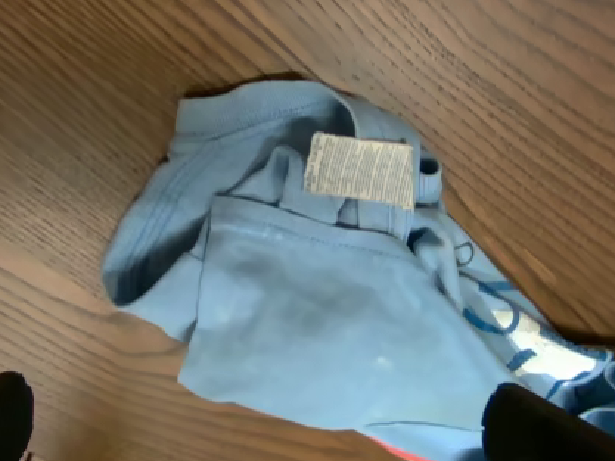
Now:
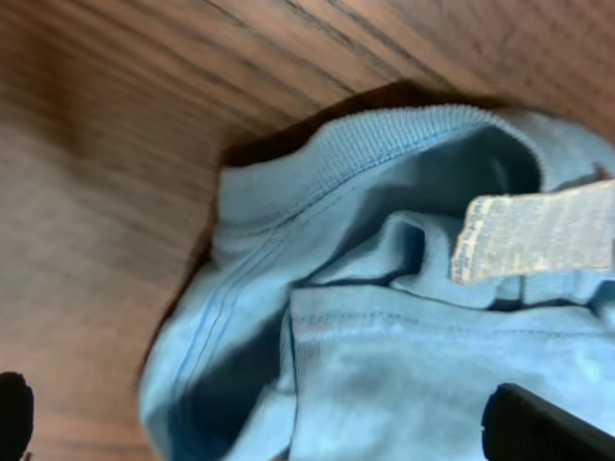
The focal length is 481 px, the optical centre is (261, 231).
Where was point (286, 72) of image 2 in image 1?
[225, 54]
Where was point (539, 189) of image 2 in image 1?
[354, 135]
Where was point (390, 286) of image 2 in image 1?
[277, 206]
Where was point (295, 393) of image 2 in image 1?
[202, 260]
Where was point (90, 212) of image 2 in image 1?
[101, 116]
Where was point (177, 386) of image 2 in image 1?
[131, 258]
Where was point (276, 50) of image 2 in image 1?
[220, 40]
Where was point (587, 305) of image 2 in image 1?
[407, 243]
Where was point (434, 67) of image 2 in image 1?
[311, 67]
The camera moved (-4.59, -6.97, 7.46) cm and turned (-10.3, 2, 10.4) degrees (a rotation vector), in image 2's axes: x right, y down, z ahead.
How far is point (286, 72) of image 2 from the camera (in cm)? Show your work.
Match in image 1: (225, 54)
Lens distortion: small
Without the rotation = (225, 54) rotated by (10.3, -2, -10.4) degrees = (162, -41)
Disparity in x = 162 - 286 = -124 px
Pixels from centre = 162 - 261 = -99 px
Depth = (focal length * move right - pixels from centre * move ahead) / disparity = (481 * (-4.59) - (-99) * 7.46) / (-124) = (-2207.79 - (-738.54)) / (-124) = -1469.25 / (-124) = 11.8 cm
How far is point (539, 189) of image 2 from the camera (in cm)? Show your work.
Match in image 1: (354, 135)
Lens distortion: small
Without the rotation = (354, 135) rotated by (10.3, -2, -10.4) degrees = (314, 27)
Disparity in x = 314 - 539 = -225 px
Pixels from centre = 314 - 261 = 53 px
Depth = (focal length * move right - pixels from centre * move ahead) / disparity = (481 * (-4.59) - 53 * 7.46) / (-225) = (-2207.79 - 395.38) / (-225) = -2603.17 / (-225) = 11.6 cm
